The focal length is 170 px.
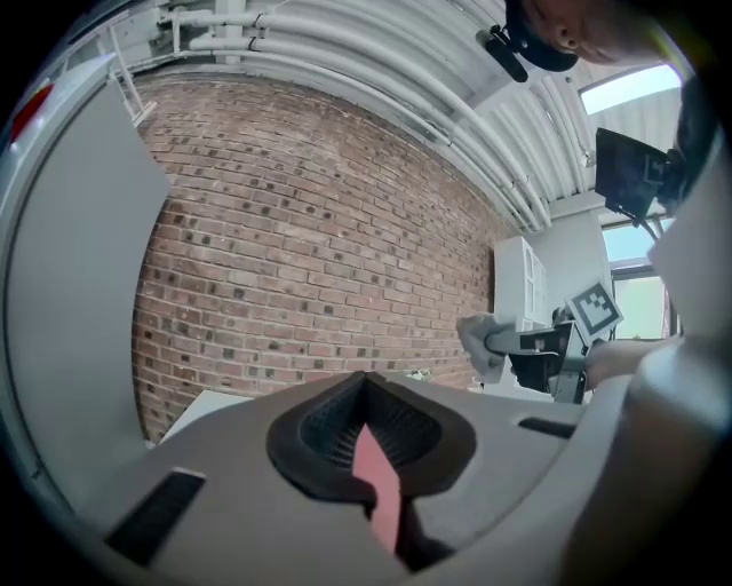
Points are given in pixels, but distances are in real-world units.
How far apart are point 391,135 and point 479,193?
109.9 cm

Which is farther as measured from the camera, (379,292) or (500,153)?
(500,153)

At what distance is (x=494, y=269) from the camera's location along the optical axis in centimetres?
140.0

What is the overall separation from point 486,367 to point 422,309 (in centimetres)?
73.1

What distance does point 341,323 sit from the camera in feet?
2.421

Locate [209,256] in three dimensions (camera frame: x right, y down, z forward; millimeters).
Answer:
(-589, -127, 521)

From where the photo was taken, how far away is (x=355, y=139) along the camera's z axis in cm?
82.8

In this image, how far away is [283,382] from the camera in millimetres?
610

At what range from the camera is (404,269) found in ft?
2.972

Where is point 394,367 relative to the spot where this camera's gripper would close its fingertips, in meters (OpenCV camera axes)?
(0.146, 0.351, 0.732)

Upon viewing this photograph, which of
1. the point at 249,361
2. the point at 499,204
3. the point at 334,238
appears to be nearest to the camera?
the point at 249,361

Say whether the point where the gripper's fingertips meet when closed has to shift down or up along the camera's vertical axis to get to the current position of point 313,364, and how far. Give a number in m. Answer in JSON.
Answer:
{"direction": "down", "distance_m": 0.258}

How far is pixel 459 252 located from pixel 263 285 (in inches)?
48.53

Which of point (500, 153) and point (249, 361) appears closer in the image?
point (249, 361)

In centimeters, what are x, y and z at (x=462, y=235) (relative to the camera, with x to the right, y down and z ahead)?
(75.8, -42.5, 118.8)

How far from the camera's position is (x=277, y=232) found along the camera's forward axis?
2.102 feet

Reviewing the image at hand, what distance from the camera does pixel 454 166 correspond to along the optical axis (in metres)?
1.272

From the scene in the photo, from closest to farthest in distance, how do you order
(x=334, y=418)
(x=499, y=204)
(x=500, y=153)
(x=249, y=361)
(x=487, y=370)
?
(x=334, y=418), (x=487, y=370), (x=249, y=361), (x=500, y=153), (x=499, y=204)

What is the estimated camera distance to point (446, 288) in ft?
3.454

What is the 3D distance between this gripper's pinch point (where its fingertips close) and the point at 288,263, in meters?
0.649

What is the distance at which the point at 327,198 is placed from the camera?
74.1 cm

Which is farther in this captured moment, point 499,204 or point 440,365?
point 499,204

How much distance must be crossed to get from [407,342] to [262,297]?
2.400ft

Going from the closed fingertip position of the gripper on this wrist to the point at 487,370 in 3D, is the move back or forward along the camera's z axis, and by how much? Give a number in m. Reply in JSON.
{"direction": "forward", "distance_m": 0.119}

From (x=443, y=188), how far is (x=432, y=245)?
0.543 metres

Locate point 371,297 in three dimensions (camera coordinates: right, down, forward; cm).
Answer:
(3.2, 3.2, 80.9)

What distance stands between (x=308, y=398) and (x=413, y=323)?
90.0cm
